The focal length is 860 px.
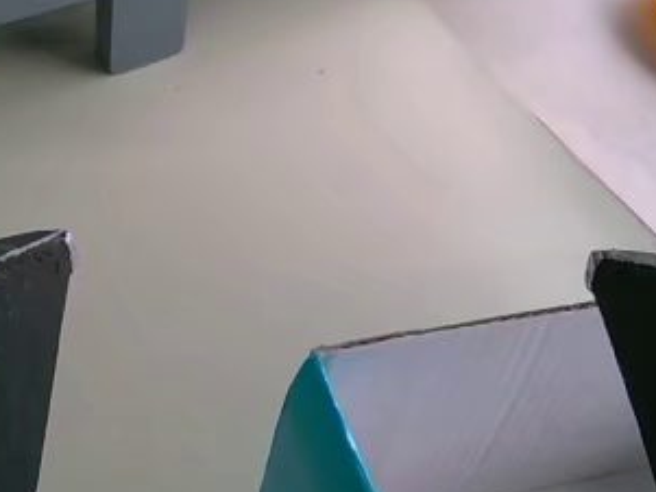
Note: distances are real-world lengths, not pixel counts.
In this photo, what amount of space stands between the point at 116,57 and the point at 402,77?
133 millimetres

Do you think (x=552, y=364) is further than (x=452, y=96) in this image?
No

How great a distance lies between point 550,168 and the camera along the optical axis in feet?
1.243

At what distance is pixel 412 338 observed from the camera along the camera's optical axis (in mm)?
190

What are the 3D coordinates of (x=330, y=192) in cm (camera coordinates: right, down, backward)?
(0.1, -2.1, -33.5)

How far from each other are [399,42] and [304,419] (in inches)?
11.14

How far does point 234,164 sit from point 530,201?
0.123 metres

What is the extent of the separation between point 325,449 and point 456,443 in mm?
66

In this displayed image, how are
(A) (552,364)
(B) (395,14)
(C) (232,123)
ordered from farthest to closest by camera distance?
1. (B) (395,14)
2. (C) (232,123)
3. (A) (552,364)

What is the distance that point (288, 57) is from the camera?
0.395m

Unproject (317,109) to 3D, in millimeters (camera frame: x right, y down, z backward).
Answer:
(-5, -60, -371)

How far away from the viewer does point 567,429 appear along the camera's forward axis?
23.8cm

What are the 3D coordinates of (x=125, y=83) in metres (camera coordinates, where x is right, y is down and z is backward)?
(-0.085, -0.069, -0.355)

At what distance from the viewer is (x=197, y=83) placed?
0.364 meters

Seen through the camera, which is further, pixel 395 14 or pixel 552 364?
pixel 395 14

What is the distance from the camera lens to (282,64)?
1.277 feet

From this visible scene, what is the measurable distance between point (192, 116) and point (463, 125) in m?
0.122

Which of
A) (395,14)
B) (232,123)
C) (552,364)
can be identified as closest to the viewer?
(552,364)

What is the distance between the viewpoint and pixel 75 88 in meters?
0.345

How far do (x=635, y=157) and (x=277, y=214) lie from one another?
0.595 ft

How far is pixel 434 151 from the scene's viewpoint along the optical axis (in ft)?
1.212

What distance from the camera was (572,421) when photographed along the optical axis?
0.235m

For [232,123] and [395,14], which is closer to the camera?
[232,123]
